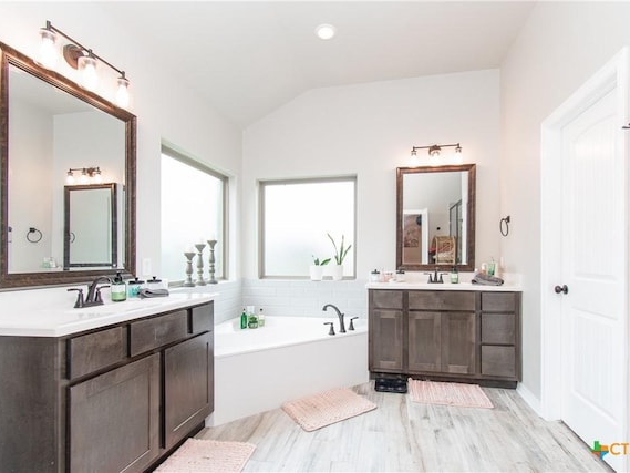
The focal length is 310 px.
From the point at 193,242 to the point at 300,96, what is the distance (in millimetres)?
2062

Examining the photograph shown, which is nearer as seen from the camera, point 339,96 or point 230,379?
point 230,379

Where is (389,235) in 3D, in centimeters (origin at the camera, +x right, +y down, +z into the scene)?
(83, -1, 346)

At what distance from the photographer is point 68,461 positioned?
126 centimetres

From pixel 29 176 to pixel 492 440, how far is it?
10.0 ft

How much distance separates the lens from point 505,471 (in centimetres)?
169

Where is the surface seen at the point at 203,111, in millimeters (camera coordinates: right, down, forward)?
(-1063, -1196, 3068)

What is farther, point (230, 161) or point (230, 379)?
point (230, 161)

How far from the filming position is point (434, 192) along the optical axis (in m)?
3.35

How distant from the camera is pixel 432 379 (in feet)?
9.50

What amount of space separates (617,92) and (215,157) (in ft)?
10.1

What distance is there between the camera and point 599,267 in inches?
69.7

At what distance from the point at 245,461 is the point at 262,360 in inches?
27.1

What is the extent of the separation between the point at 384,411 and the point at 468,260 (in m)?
1.73

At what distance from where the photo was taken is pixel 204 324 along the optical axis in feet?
6.98

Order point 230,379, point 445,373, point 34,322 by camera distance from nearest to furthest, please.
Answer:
1. point 34,322
2. point 230,379
3. point 445,373

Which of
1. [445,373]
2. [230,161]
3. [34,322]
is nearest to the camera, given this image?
[34,322]

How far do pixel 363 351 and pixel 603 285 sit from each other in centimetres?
189

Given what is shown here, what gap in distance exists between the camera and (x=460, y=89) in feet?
10.9

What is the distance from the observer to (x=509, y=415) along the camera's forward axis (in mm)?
2270

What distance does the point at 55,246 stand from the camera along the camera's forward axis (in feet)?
5.80

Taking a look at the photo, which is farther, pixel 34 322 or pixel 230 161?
pixel 230 161

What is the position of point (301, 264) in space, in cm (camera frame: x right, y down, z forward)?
(-15, 34, 382)
